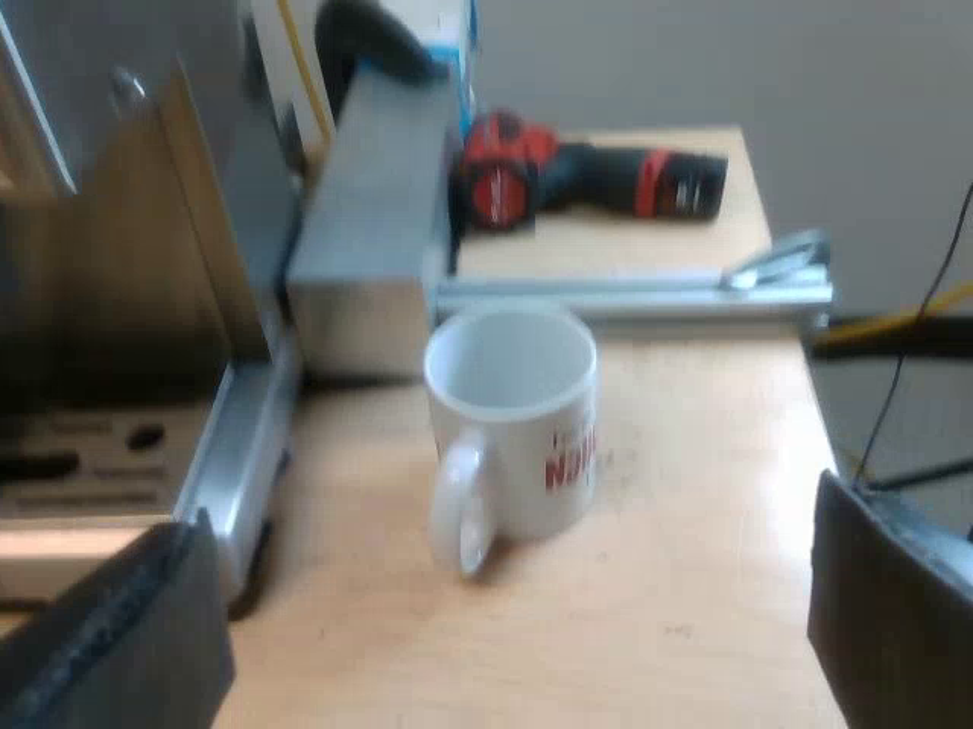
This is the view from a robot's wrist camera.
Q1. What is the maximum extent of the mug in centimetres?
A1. ~11.6 centimeters

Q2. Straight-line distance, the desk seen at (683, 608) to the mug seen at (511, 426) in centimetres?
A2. ~12.1 centimeters

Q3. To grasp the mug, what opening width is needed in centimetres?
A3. ~7.6 centimeters

